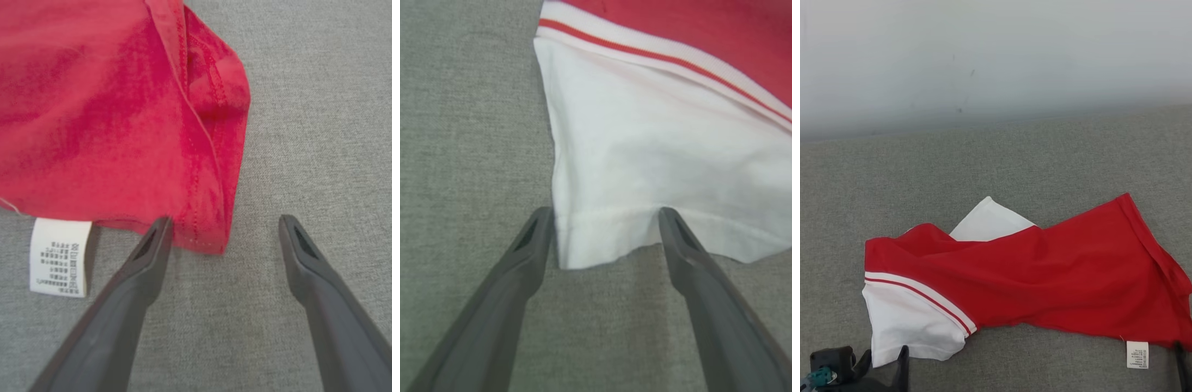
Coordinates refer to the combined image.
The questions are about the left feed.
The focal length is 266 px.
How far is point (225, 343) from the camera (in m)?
0.11
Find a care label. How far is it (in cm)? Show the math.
Position in the image: (59, 255)
Edges: (58, 295), (63, 221)
Size in pixels = √((63 - 58)² + (295 - 221)²) = 74 px
Actual size ≈ 3.3 cm
Depth = focal length × actual size / size in pixels = 266 × 3.3 / 74 = 11.9 cm
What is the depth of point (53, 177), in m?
0.13
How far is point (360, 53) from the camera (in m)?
0.17
